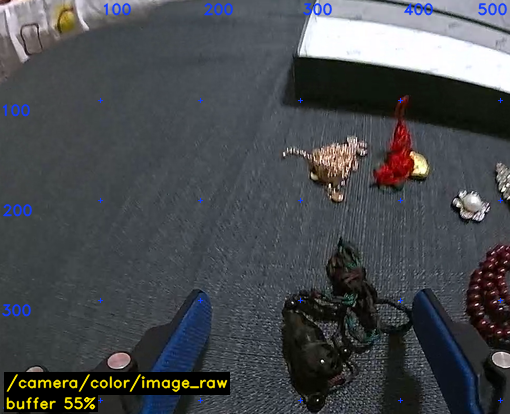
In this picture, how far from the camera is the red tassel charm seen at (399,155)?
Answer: about 16.9 cm
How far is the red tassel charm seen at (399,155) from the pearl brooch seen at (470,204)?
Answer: about 4.9 cm
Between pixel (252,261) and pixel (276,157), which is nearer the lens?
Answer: pixel (252,261)
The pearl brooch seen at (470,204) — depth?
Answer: about 14.9 cm
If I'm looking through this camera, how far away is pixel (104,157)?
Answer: about 20.5 cm
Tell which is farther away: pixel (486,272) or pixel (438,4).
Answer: pixel (438,4)
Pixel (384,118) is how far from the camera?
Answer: about 20.8 cm
